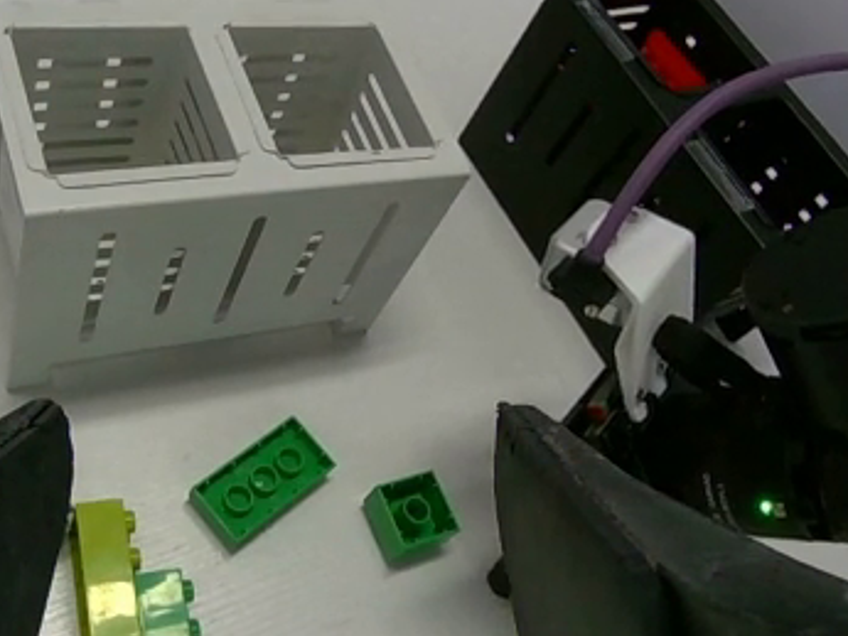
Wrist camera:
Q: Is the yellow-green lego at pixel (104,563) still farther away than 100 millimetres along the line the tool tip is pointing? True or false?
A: False
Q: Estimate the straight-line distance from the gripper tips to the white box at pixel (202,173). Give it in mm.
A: About 231 millimetres
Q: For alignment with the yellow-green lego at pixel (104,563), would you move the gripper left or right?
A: Left
